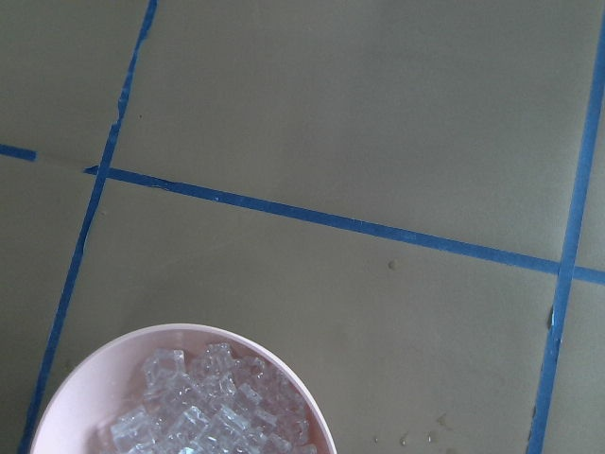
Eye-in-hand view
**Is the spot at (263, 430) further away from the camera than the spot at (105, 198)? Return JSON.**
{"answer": false}

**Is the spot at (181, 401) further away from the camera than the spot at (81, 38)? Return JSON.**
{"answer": false}

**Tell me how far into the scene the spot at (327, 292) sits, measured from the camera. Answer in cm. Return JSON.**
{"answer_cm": 36}

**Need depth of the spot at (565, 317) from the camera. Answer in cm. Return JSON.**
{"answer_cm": 34}

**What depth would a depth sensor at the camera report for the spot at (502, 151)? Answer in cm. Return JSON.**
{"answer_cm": 36}

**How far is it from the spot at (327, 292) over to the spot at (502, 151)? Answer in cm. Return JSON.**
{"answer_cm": 18}

